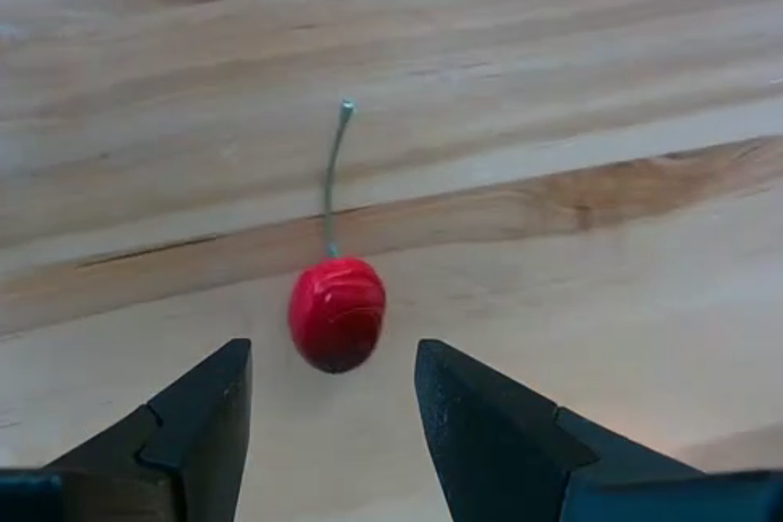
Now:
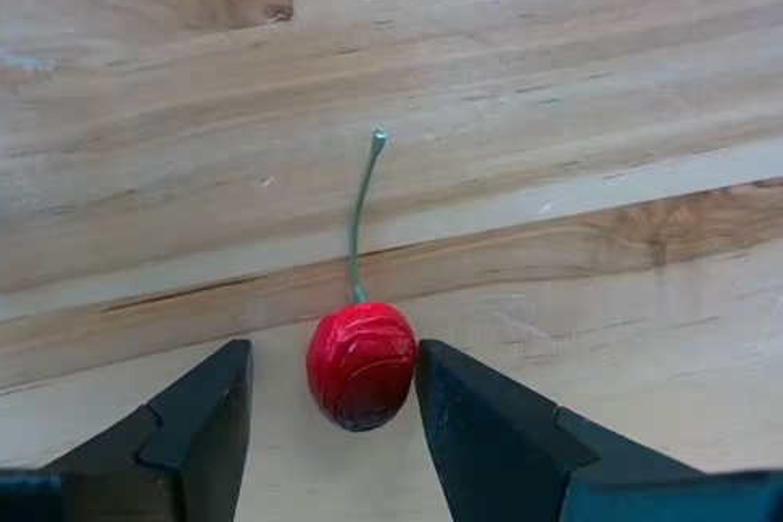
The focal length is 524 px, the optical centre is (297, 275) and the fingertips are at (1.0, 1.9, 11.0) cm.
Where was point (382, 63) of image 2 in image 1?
[338, 38]
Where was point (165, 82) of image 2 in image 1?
[136, 52]
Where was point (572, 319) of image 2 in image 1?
[511, 277]
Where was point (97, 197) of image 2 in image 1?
[74, 160]
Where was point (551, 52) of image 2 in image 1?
[493, 32]
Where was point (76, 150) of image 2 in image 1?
[54, 115]
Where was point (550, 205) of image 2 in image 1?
[490, 172]
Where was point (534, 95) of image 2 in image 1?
[477, 71]
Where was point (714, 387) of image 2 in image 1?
[633, 338]
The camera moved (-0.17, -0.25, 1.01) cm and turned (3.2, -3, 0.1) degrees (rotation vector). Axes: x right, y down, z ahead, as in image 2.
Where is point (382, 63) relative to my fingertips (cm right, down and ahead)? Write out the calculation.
In image 1: (338, 38)
Lens distortion: small
Corrected for the turn = (338, 38) rotated by (-3.2, 3, -0.1) degrees = (364, 71)
Parallax in x = 364 - 382 = -18 px
Pixels from centre = 364 - 297 = 67 px
Depth = (focal length * move right - pixels from centre * move ahead) / parallax = (524 * (-0.17) - 67 * 1.01) / (-18) = (-89.08 - 67.67) / (-18) = -156.75 / (-18) = 8.7 cm
Right of the camera = (x - centre x) * depth / focal length = (382 - 297) * 8.7 / 524 = 1.4 cm
Down from the camera = (y - centre y) * depth / focal length = (63 - 275) * 8.7 / 524 = -3.5 cm
Offset = (right, down, depth) - fingertips = (1.4, -3.5, 8.7) - (1.0, 1.9, 11.0) = (0.4, -5.4, -2.3) cm
Would the fingertips close on that exact spot? no
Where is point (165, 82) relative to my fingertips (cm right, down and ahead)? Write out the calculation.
In image 1: (136, 52)
Lens distortion: small
Corrected for the turn = (136, 52) rotated by (-3.2, 3, -0.1) degrees = (168, 89)
Parallax in y = 89 - 82 = 7 px, too small to triangulate
Estimated depth: about 9.0 cm
Right of the camera = (x - centre x) * depth / focal length = (165 - 297) * 9.0 / 524 = -2.3 cm
Down from the camera = (y - centre y) * depth / focal length = (82 - 275) * 9.0 / 524 = -3.3 cm
Offset = (right, down, depth) - fingertips = (-2.3, -3.3, 9.0) - (1.0, 1.9, 11.0) = (-3.3, -5.2, -2.0) cm
Would the fingertips close on that exact spot? no
